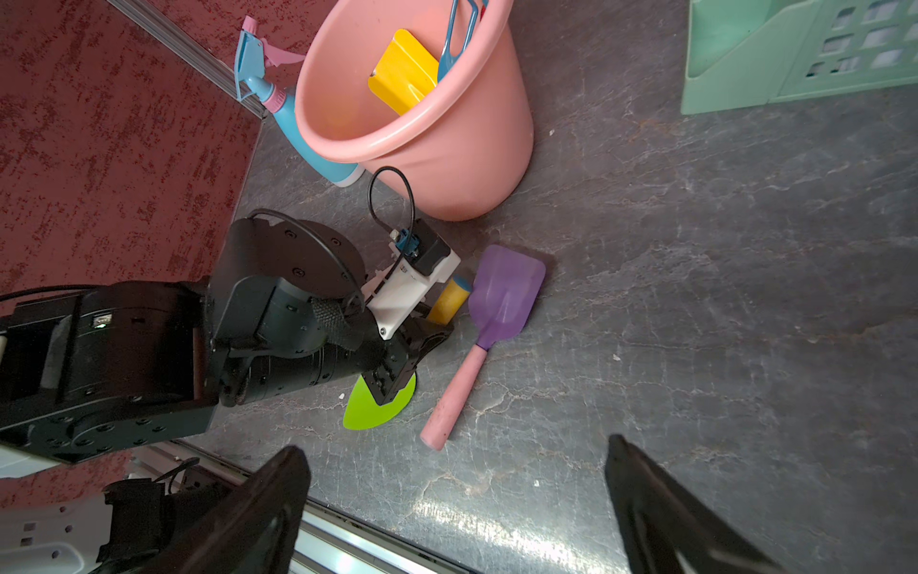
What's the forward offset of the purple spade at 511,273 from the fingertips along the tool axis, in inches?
9.5 in.
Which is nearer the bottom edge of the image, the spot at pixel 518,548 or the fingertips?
The spot at pixel 518,548.
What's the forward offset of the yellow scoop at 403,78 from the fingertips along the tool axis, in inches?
14.3 in.
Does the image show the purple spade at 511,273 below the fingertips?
No.
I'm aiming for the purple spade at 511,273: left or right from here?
Right.
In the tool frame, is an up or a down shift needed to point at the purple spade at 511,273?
Down.
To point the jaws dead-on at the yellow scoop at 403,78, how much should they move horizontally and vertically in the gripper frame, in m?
Left 0.060 m, up 0.117 m.
